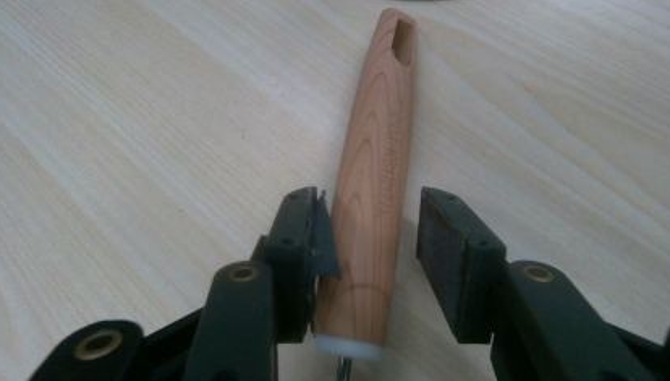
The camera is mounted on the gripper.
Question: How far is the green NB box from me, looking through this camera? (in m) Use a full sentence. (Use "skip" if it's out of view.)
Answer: skip

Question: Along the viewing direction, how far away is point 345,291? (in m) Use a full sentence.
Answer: In this image, the depth of point 345,291 is roughly 0.088 meters.

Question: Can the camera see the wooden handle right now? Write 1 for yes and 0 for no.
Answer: 1

